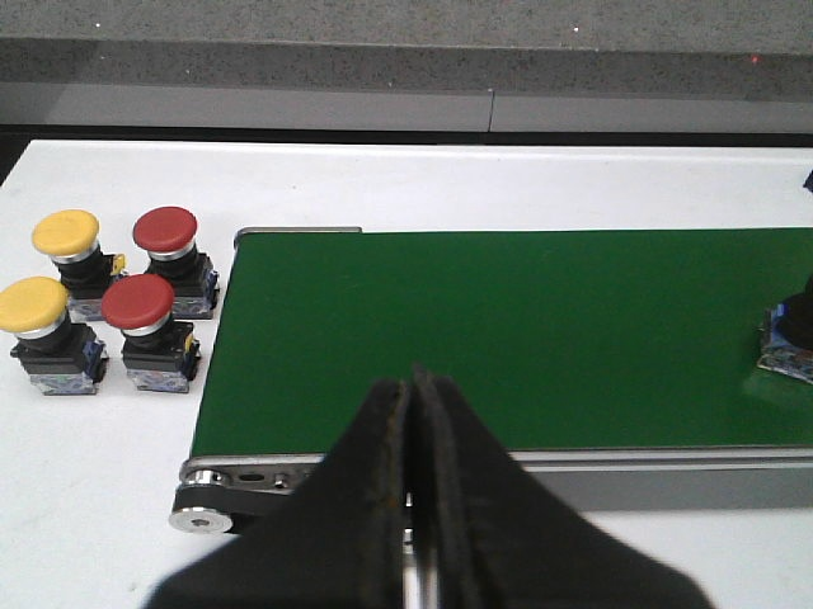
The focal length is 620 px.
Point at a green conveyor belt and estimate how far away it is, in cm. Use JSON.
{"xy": [605, 339], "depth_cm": 33.8}
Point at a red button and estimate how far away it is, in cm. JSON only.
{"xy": [165, 229], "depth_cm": 38.2}
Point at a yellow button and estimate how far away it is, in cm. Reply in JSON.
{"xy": [34, 301], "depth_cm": 34.0}
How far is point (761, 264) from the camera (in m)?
0.378
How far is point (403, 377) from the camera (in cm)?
32.0
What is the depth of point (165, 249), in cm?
37.4
